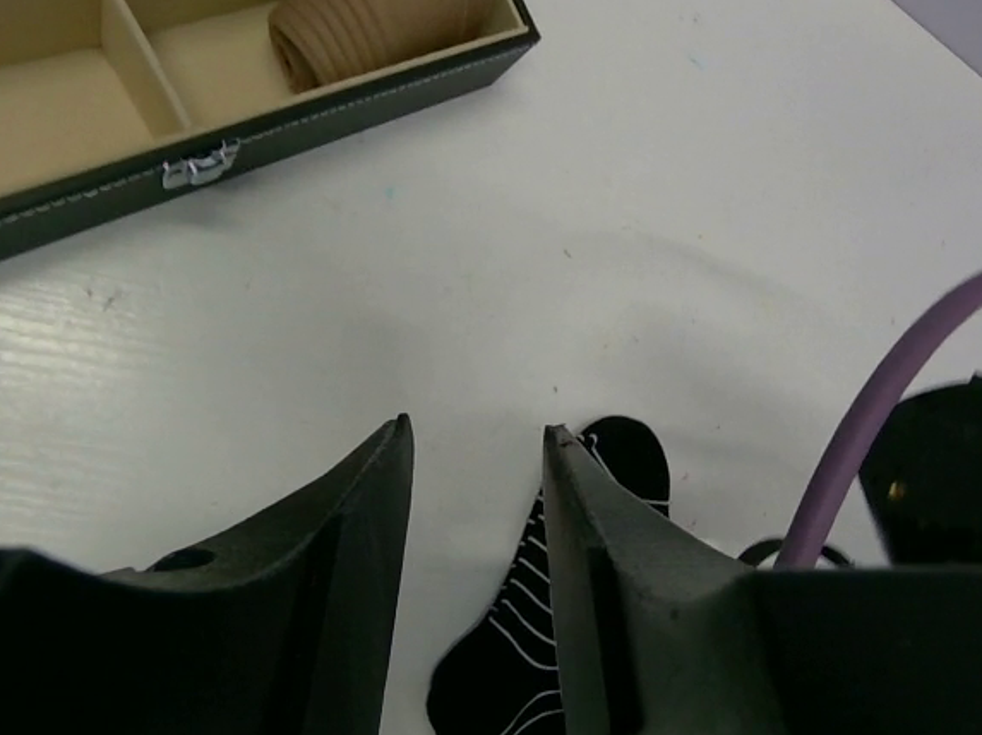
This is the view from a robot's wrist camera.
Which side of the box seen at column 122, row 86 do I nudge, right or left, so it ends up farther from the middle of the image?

right

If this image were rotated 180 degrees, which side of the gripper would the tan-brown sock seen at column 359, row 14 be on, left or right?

right

